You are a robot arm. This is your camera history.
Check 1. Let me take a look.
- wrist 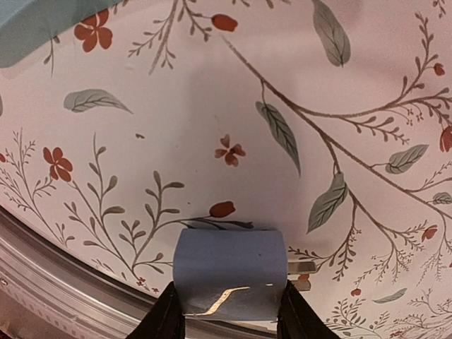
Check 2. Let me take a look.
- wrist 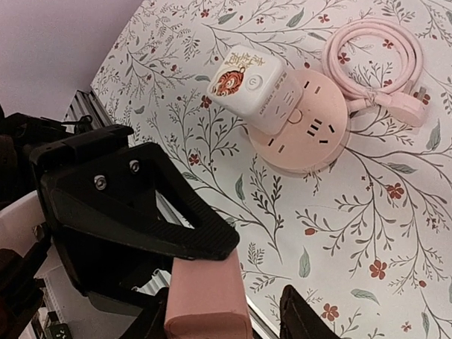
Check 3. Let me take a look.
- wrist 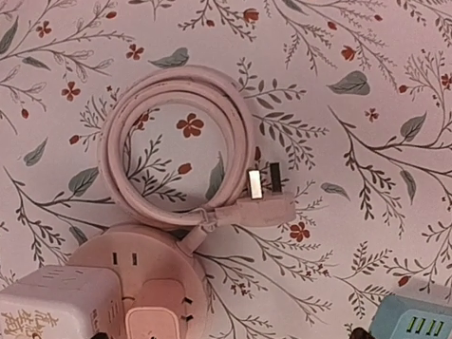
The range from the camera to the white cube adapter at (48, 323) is 0.124 metres.
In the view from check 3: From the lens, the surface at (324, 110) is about 0.221 metres away.
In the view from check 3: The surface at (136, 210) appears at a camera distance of 0.206 metres.
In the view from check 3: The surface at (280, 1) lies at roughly 0.220 metres from the camera.
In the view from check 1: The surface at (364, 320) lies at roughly 0.137 metres from the camera.
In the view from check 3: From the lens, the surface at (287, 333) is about 0.219 metres away.
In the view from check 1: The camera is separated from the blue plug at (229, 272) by 0.079 metres.
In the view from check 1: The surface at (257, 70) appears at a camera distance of 0.074 metres.
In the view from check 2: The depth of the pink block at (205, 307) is 0.067 metres.
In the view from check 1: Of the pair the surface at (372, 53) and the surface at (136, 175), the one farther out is the surface at (136, 175).
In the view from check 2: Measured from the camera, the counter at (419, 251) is 0.175 metres away.
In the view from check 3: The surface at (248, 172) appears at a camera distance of 0.214 metres.
